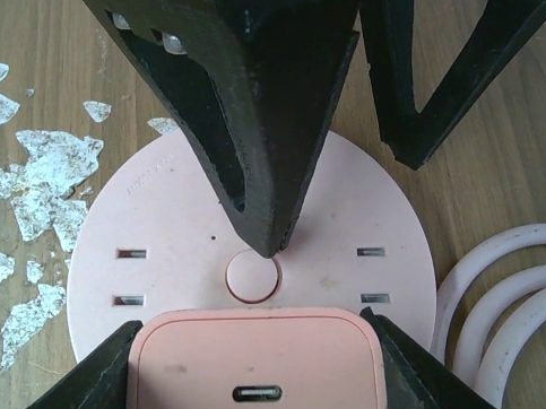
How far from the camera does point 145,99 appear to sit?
0.168 m

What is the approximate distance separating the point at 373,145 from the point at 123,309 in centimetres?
10.4

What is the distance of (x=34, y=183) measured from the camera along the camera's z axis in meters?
0.156

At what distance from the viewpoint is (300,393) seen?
0.073 m

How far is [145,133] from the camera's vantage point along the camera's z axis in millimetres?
164

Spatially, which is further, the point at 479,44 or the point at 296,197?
the point at 479,44

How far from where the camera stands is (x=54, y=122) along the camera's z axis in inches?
6.45

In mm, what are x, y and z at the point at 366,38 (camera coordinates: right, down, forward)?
(29, -52, 137)

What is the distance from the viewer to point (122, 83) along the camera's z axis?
0.557 feet

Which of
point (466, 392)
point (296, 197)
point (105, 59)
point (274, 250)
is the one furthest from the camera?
point (105, 59)

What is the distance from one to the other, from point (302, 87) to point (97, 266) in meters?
0.084

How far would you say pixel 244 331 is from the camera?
75 millimetres

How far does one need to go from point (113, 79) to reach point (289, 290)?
4.36 inches

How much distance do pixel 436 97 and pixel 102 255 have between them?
10.5cm

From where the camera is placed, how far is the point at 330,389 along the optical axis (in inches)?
2.90

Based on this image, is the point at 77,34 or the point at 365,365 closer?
the point at 365,365

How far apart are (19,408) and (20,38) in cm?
14.0

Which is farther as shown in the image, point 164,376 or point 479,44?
point 479,44

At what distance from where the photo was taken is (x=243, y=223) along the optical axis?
111 mm

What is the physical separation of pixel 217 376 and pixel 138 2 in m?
0.060

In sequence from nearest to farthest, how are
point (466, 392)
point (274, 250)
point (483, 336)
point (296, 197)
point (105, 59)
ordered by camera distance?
point (466, 392) → point (296, 197) → point (274, 250) → point (483, 336) → point (105, 59)

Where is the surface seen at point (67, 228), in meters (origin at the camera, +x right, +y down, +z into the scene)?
(-0.072, 0.008, 0.152)

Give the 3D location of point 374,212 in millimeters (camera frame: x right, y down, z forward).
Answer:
(29, 2, 128)
